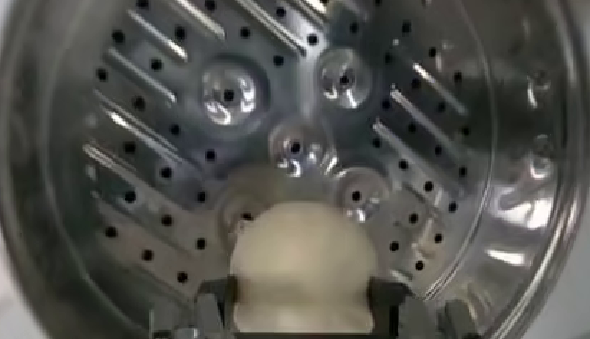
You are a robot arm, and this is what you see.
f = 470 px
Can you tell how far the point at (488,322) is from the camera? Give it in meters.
0.254 m
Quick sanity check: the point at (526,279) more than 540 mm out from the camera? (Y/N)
N
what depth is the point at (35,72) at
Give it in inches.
8.5 in
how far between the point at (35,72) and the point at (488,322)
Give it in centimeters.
26.3 cm
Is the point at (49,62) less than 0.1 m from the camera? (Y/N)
N
